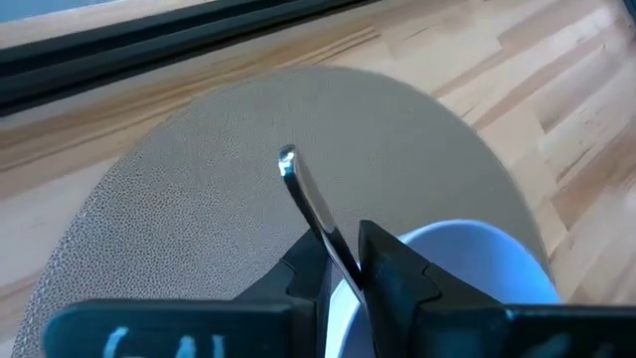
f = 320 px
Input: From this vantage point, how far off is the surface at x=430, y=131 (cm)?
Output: approx. 26.4 centimeters
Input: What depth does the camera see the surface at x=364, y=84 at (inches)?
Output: approx. 9.7 inches
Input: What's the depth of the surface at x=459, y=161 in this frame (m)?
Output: approx. 0.270 meters
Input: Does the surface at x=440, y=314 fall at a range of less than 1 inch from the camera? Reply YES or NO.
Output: NO
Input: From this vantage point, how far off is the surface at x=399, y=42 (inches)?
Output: approx. 10.6 inches
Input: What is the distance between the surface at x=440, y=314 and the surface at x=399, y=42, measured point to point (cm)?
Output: approx. 26.5 centimeters
